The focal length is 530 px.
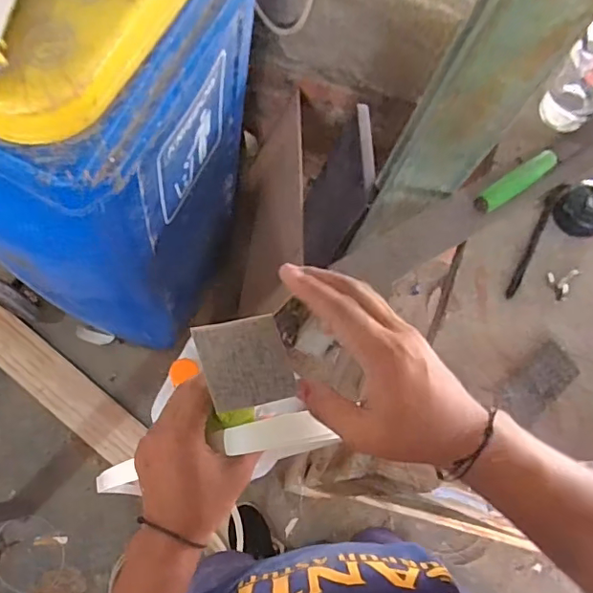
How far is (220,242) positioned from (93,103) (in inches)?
33.91

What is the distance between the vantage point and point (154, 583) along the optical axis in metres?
0.330

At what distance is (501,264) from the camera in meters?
0.684

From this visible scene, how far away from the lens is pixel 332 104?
4.201ft

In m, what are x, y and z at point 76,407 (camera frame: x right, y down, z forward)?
(-0.576, 0.292, 1.296)

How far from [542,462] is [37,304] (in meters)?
1.304

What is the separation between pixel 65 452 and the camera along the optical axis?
1249mm

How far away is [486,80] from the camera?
55.7 centimetres

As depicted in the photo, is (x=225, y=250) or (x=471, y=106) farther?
(x=225, y=250)

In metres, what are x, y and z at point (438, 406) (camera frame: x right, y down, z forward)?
(0.082, 0.069, 0.324)

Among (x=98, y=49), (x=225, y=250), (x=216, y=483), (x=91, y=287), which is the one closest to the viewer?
(x=216, y=483)

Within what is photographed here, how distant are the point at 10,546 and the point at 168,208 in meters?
0.945

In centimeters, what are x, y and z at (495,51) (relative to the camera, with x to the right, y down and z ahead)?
(16.3, -19.9, 53.3)

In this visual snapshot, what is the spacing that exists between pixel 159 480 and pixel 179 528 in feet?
0.122

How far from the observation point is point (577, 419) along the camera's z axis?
628mm

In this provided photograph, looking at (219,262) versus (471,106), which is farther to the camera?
(219,262)

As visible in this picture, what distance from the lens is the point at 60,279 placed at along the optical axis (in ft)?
3.442

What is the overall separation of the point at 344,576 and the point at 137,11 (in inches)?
19.07

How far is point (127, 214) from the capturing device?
0.771 meters

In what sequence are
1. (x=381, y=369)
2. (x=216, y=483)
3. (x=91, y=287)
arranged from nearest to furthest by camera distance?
(x=381, y=369) < (x=216, y=483) < (x=91, y=287)

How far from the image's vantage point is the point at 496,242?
692 millimetres

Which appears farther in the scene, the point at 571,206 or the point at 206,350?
the point at 571,206

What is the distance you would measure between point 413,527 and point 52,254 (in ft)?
3.471
